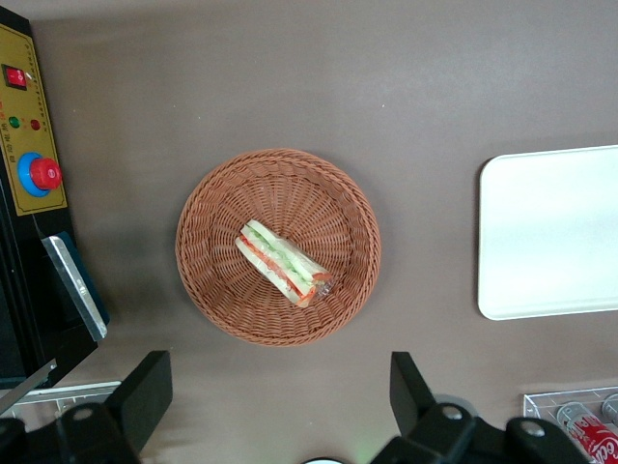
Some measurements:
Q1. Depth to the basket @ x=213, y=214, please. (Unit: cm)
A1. 56.7

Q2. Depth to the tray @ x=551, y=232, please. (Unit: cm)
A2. 58.0

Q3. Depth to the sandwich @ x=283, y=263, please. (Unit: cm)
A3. 49.9

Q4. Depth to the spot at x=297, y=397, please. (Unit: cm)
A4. 65.7

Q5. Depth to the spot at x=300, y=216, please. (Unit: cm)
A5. 56.6

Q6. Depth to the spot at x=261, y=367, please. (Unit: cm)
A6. 64.3

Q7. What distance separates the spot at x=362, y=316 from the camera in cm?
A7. 61.9

